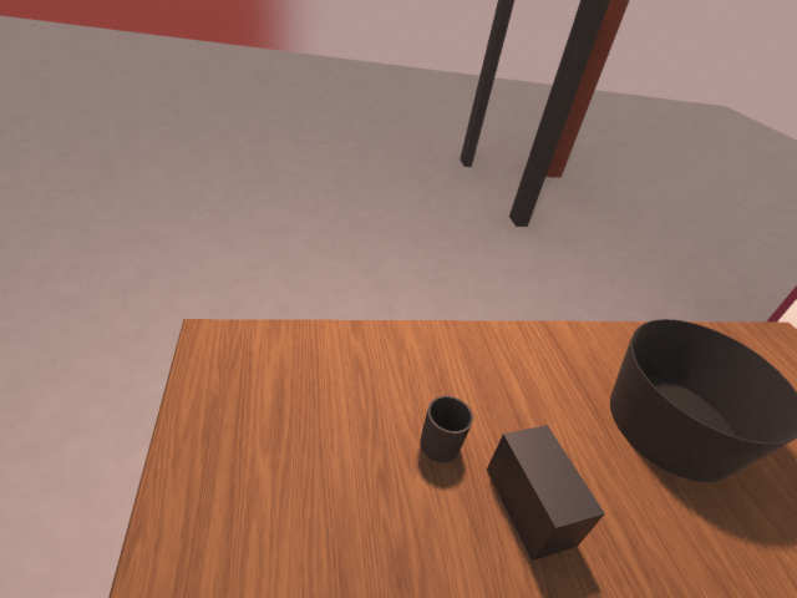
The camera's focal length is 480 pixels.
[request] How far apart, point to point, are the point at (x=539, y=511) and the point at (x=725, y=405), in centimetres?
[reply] approx. 28.2 centimetres
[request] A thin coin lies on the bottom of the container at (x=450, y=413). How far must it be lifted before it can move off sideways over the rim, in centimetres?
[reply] approx. 3.8 centimetres
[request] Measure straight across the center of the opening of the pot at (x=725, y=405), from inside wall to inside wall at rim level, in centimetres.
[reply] approx. 14.4 centimetres
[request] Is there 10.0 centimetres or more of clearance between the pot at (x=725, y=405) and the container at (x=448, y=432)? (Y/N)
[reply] Y
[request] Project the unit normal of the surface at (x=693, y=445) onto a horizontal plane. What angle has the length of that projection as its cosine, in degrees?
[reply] approx. 9 deg
